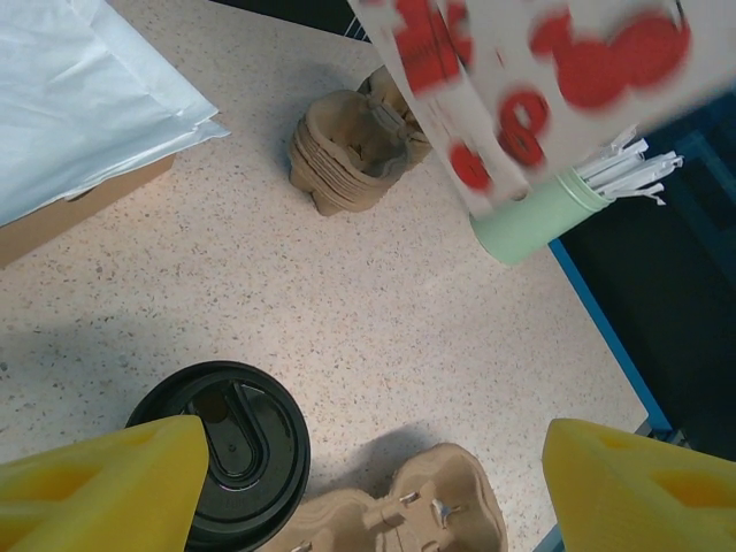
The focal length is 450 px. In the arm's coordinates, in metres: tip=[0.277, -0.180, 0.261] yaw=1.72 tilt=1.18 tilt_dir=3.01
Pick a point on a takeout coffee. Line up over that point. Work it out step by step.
Takeout coffee: pixel (236, 443)
Where the gripper would land: (139, 536)
Gap right in the image ≈ 0.013 m
Gap up in the image ≈ 0.030 m
Image right, in the arm's axes = (cos(yaw), sin(yaw)) = (cos(1.72), sin(1.72)) = (-0.149, 0.989)
Image up, in the arm's axes = (-sin(yaw), cos(yaw)) = (-0.989, -0.149)
Move = gap right · image right + gap up · image up = 0.013 · (-0.149, 0.989) + 0.030 · (-0.989, -0.149) = (-0.032, 0.008) m
Goal = tip + move = (0.277, -0.180) + (-0.032, 0.008) = (0.245, -0.172) m
Length of the move = √((-0.032)² + 0.008²) = 0.033 m
Lined up before the move (within 0.02 m)? 0.033 ≥ 0.02, so no
